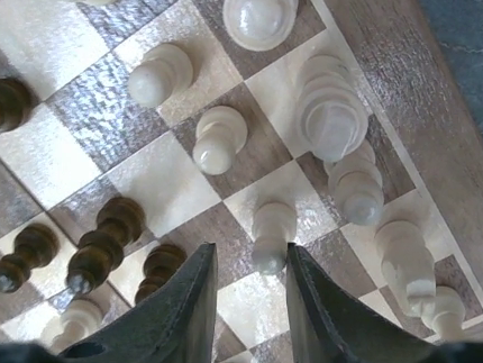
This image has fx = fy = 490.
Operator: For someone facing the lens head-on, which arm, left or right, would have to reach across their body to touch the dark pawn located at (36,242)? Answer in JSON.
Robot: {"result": "left"}
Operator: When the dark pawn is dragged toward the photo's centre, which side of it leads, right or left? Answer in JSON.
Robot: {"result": "right"}
